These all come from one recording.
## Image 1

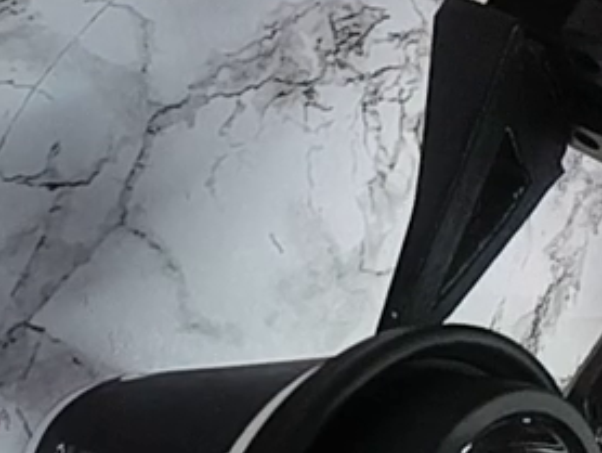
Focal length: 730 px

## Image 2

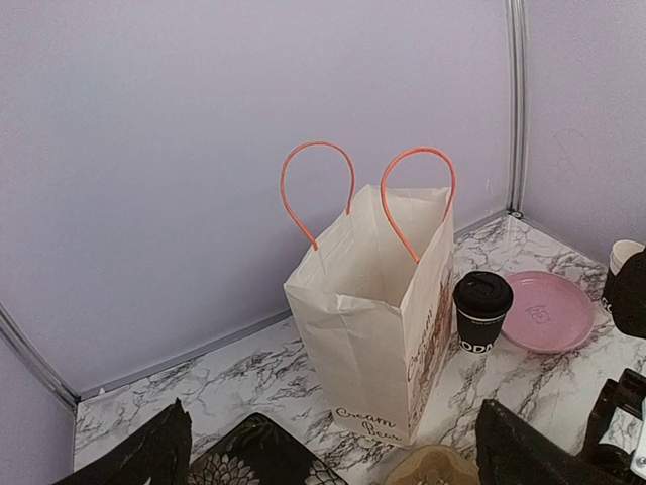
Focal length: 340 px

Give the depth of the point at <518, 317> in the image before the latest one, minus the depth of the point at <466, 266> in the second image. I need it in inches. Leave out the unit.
-12.9

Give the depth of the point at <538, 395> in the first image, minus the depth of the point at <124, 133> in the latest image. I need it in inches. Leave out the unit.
-12.6

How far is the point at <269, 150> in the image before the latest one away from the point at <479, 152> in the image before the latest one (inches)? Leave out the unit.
4.3

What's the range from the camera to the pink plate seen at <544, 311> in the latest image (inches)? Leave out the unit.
20.4

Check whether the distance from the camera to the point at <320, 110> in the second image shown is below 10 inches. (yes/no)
no

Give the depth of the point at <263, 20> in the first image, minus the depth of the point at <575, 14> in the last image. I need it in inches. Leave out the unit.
-8.2

